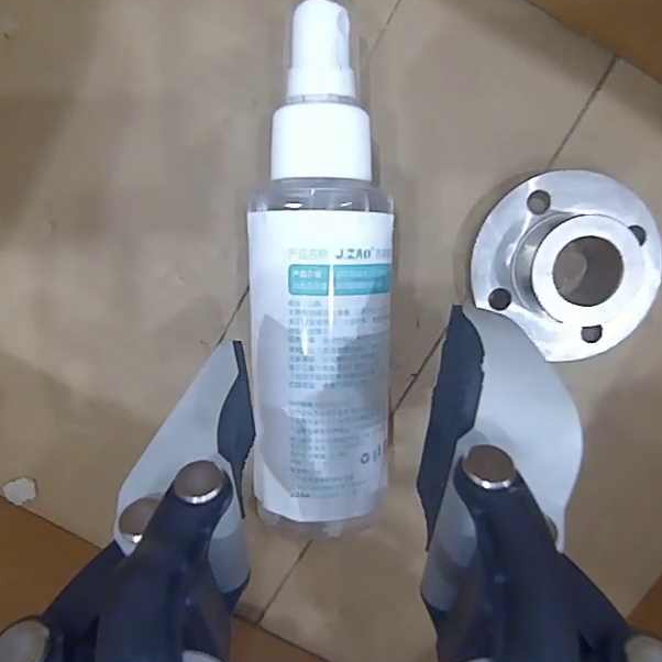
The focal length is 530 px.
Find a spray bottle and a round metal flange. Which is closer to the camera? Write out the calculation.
Spray bottle: pixel (318, 227), depth ≈ 12.7 cm
Round metal flange: pixel (586, 275), depth ≈ 15.7 cm
Depths: 12.7 < 15.7
Closer to the camera: spray bottle
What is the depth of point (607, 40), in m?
0.143
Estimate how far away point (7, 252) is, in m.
0.166
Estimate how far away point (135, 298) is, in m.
0.168
